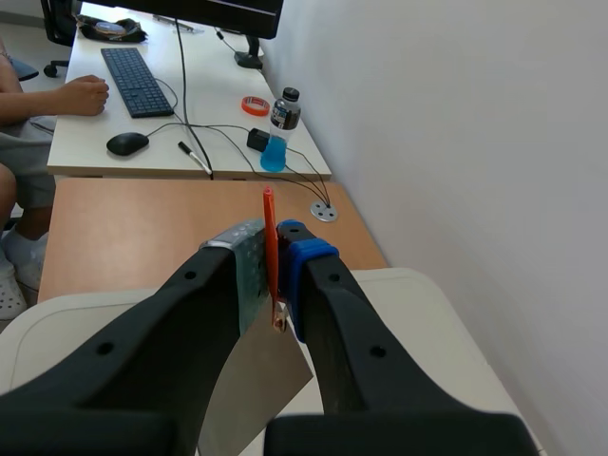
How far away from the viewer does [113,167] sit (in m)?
0.835

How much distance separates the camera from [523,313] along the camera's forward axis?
22.64 inches

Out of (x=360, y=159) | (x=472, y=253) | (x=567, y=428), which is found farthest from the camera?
(x=360, y=159)

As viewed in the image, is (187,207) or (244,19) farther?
(244,19)

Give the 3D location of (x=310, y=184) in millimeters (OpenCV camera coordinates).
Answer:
(1, -112, 1013)

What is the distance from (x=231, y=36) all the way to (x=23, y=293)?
1.267 meters

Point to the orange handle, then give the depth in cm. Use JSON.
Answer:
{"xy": [270, 234], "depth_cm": 11.8}

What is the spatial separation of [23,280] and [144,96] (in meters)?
0.778

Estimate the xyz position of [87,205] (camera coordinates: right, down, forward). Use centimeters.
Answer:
(-45.2, -4.1, 75.0)

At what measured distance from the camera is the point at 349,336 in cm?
6.9

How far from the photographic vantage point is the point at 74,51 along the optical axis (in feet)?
3.746

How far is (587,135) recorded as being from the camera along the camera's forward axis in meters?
0.483

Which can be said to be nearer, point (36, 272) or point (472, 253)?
point (472, 253)

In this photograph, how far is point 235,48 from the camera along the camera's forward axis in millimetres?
1491

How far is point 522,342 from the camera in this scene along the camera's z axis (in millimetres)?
579

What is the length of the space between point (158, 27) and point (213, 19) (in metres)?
0.436

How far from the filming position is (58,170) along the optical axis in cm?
80.0

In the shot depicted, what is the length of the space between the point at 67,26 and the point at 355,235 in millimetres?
2103
